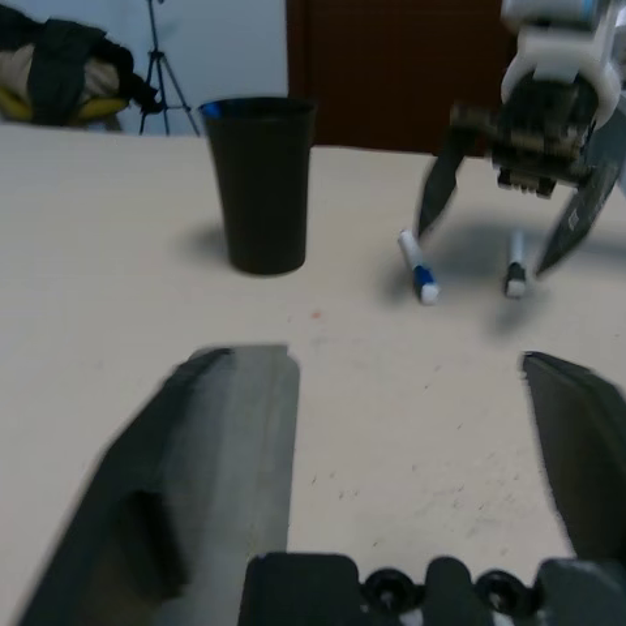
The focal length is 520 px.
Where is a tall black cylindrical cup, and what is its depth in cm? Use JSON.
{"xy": [260, 136], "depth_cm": 31.4}
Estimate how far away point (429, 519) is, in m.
0.205
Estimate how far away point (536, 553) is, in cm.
19.2
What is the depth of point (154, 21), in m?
2.102
